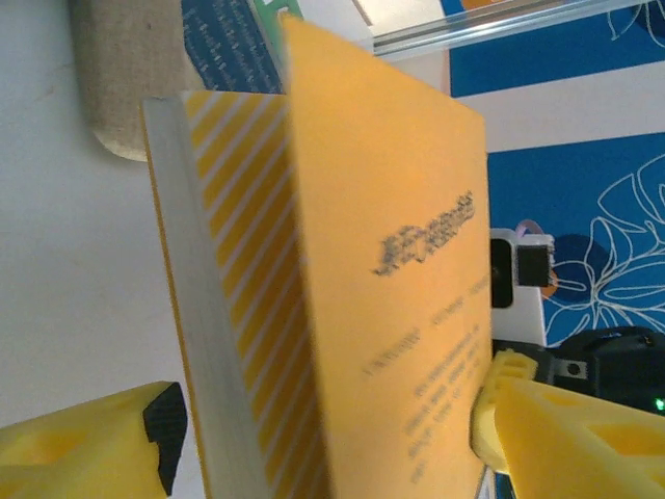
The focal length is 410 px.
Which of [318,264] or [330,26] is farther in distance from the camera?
[330,26]

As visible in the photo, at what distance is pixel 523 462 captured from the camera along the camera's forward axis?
0.273 feet

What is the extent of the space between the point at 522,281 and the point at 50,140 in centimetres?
27.1

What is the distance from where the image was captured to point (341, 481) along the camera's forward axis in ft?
0.28

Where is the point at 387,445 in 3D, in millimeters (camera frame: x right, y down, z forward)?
(14, 50, 104)

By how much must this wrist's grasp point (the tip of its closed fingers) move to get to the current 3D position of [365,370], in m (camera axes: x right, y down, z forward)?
(0.006, -0.006, 0.003)

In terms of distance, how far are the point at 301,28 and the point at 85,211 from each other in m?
0.22

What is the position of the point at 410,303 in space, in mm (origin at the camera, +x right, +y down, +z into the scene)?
(22, 15, 116)

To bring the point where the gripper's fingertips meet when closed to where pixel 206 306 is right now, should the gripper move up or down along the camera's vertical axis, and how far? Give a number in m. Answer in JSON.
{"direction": "up", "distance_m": 0.023}

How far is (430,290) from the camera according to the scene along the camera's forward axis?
0.422ft

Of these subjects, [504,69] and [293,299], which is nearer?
[293,299]

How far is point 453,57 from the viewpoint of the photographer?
762mm

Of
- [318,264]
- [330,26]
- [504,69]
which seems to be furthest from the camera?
[504,69]

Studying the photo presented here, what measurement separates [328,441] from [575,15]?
0.83 m

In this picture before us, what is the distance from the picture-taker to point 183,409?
0.10 meters

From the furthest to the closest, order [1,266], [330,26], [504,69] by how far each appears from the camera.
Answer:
[504,69] > [330,26] > [1,266]

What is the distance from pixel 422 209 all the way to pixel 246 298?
2.49 inches

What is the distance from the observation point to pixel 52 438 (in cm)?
7.3

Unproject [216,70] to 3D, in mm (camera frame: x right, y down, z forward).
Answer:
(-96, -148, 336)

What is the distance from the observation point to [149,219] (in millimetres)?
285

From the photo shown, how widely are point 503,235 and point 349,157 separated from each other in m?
0.16

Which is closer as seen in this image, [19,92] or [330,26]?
[19,92]

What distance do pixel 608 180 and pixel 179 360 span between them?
2.238ft

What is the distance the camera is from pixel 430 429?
12.8 cm

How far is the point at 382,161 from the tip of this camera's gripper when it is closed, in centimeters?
5.9

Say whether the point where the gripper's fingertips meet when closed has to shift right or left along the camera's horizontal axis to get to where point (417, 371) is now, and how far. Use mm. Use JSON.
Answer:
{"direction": "right", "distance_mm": 23}

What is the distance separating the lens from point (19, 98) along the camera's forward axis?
21.1 cm
